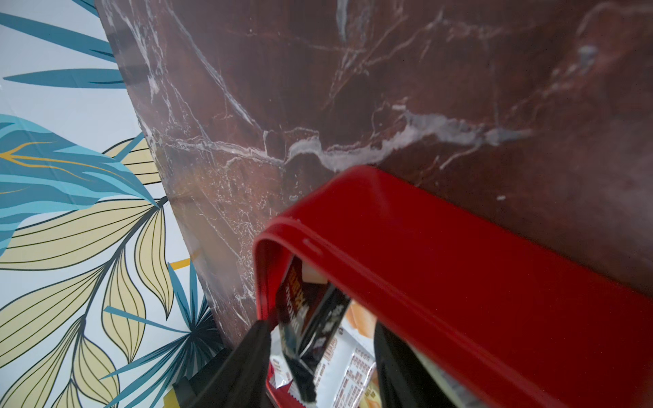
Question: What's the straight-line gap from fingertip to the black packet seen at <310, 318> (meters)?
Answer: 0.007

